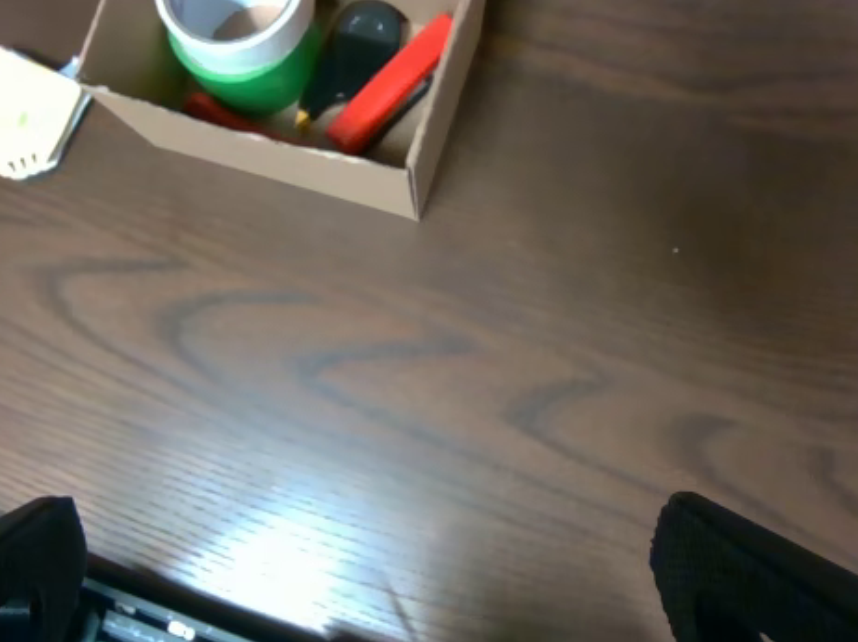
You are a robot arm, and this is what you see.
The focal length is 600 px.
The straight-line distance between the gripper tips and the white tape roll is 28.5 centimetres.
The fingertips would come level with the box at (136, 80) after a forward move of 31.7 centimetres.
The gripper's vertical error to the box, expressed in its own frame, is 5.3 centimetres up.
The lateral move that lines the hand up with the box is 14.0 centimetres to the left.
